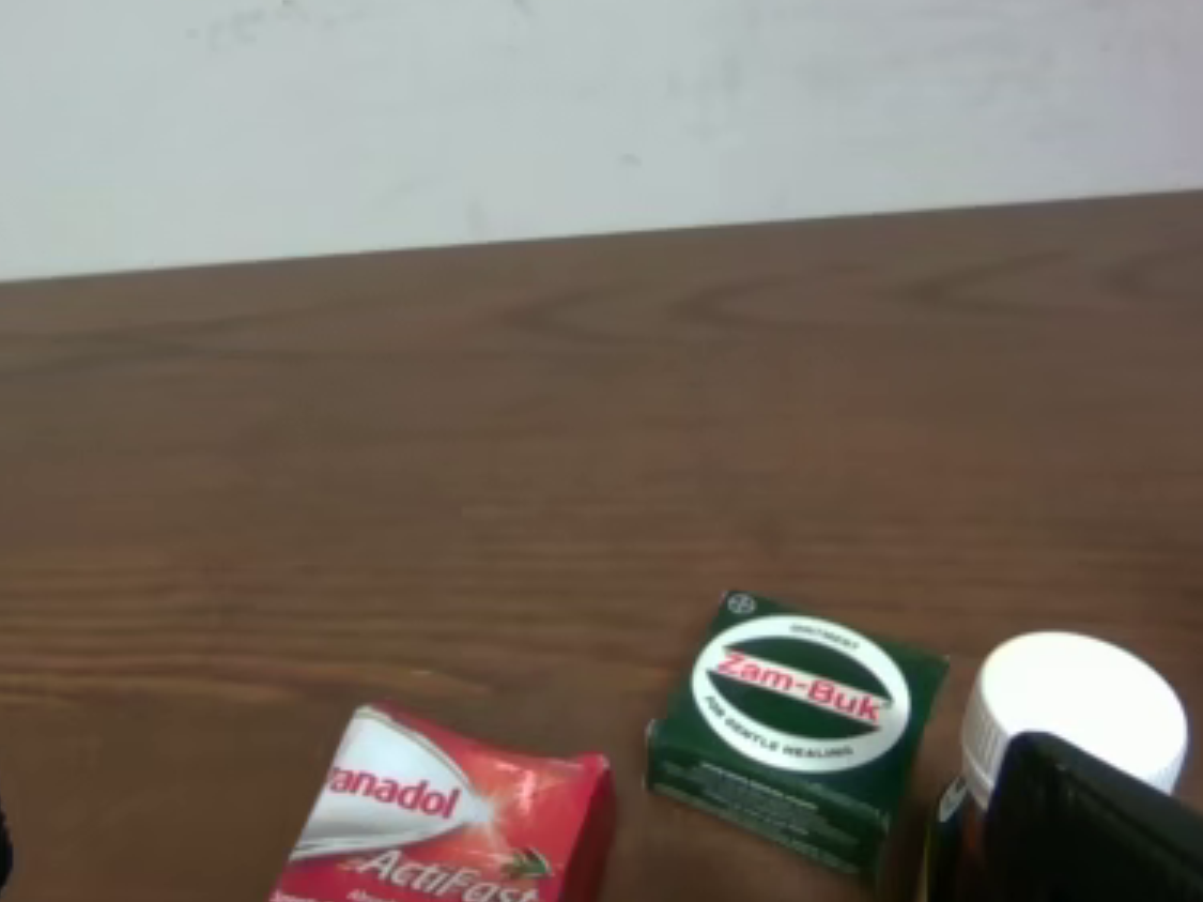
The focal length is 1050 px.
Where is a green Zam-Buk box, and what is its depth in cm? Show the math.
Position in the image: (787, 733)
Opposite edges: (678, 691), (909, 770)
Span in the image = sqrt((909 - 678)**2 + (770 - 691)**2) = 244 px
Actual span ~ 6.0 cm
Depth = focal length * actual span / span in the image = 1050 * 6.0 / 244 = 25.8 cm
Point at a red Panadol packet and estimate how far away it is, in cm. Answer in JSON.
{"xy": [437, 887], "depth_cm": 22.8}
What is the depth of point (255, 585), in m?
0.38
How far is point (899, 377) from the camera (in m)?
0.45
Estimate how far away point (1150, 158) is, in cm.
56.4
